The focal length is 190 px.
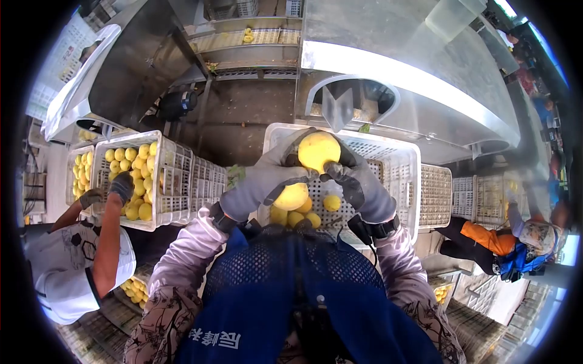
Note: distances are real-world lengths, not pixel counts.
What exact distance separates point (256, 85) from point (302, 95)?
1452 mm

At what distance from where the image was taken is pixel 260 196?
0.987ft

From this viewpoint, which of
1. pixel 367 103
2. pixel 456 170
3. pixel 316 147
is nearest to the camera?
pixel 316 147

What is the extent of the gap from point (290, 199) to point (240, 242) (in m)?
0.116

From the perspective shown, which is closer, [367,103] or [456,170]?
[367,103]

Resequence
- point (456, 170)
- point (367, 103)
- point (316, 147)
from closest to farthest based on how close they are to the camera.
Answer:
point (316, 147) → point (367, 103) → point (456, 170)

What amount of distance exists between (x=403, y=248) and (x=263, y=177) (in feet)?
0.975

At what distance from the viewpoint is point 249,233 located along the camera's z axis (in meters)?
0.309

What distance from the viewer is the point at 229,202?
11.50 inches

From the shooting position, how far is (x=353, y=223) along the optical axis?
36.5cm

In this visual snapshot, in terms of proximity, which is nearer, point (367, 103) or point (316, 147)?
point (316, 147)

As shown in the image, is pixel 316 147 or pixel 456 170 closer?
pixel 316 147

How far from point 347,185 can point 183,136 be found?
1.178 meters

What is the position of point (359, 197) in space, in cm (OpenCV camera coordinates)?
(10.6, 2.0, 32.2)

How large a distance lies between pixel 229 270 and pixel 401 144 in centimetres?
62.7

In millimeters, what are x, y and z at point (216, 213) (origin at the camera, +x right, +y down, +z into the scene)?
(-140, 45, 288)

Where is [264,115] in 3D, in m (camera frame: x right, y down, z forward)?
(-0.309, -0.623, 1.527)

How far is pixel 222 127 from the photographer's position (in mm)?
1523

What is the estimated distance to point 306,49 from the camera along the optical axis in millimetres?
241

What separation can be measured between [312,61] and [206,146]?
1.639 metres

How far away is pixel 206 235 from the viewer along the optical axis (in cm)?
28.7

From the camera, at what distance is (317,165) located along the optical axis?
0.308m

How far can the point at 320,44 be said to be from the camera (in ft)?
0.774
